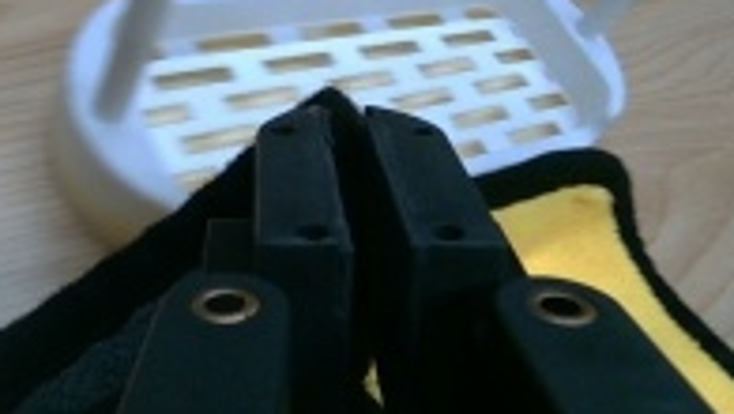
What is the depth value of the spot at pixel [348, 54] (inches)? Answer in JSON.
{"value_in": 8.6}
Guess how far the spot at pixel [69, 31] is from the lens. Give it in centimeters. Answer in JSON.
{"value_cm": 19.7}
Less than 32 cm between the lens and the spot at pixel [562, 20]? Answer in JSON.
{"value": true}
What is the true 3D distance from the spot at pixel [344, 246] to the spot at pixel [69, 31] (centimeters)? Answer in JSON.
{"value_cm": 14.8}
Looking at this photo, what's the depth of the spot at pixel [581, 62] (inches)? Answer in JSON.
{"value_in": 9.8}
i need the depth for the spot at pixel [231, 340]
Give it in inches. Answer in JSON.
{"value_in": 2.6}
